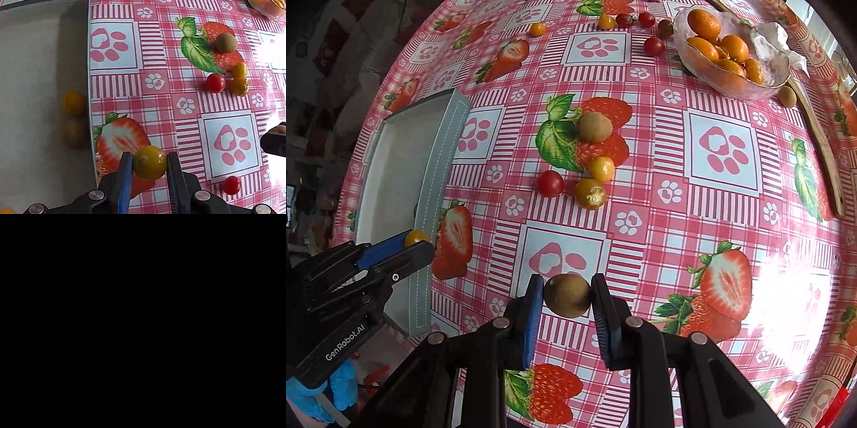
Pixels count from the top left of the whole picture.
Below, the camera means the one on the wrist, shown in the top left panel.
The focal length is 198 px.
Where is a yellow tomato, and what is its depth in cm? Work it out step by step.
Pixel: (150, 162)
Edge pixels: (150, 145), (150, 180)
Size in pixels = 180 - 145 = 35 px
Real size ≈ 2.1 cm
Depth = focal length × real size / size in pixels = 198 × 2.1 / 35 = 11.9 cm
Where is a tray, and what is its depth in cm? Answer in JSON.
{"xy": [13, 42], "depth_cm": 18.5}
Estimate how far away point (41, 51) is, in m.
0.188
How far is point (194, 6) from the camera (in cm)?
24.4
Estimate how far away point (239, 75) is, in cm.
21.0
